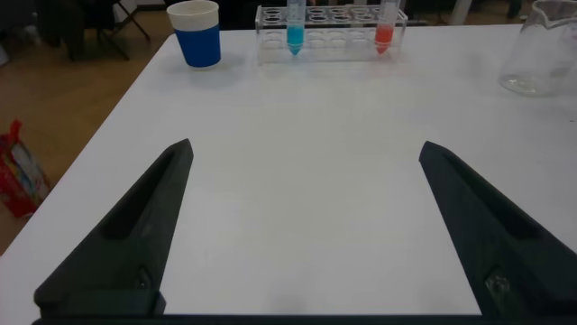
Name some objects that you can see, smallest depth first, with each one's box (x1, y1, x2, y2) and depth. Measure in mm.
1. glass beaker: [499, 0, 577, 97], 370 mm
2. blue and white cup: [167, 0, 221, 68], 425 mm
3. tube with red liquid: [375, 0, 399, 54], 449 mm
4. tube with blue liquid: [287, 0, 307, 56], 451 mm
5. clear test tube rack: [255, 5, 408, 64], 564 mm
6. red bag: [0, 120, 50, 218], 1040 mm
7. black folding chair: [96, 0, 151, 60], 2241 mm

